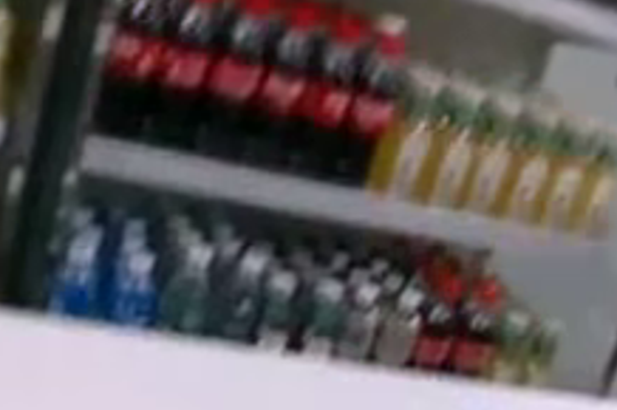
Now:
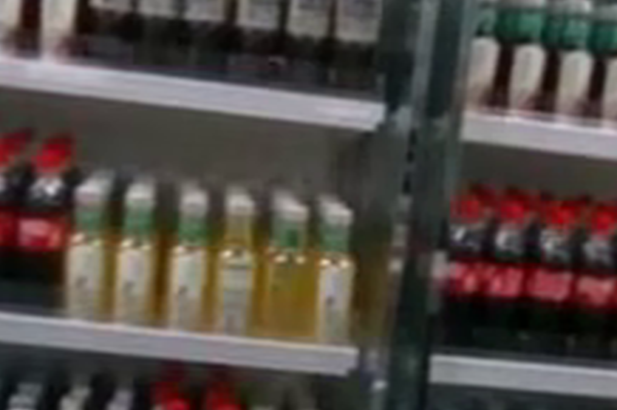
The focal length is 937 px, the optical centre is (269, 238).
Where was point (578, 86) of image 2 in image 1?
out of view
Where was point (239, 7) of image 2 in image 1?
out of view
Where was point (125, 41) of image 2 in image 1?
out of view
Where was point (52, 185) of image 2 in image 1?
out of view
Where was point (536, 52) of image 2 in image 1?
out of view
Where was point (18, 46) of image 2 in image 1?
out of view
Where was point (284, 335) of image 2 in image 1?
out of view
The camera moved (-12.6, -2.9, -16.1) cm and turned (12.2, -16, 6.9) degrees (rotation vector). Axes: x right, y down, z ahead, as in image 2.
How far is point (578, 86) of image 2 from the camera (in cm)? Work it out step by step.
Same point in image 1: out of view, so can't triangulate
Estimated depth ≈ 141.8 cm
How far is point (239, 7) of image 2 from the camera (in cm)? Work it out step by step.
Same point in image 1: out of view, so can't triangulate
Estimated depth ≈ 137.7 cm
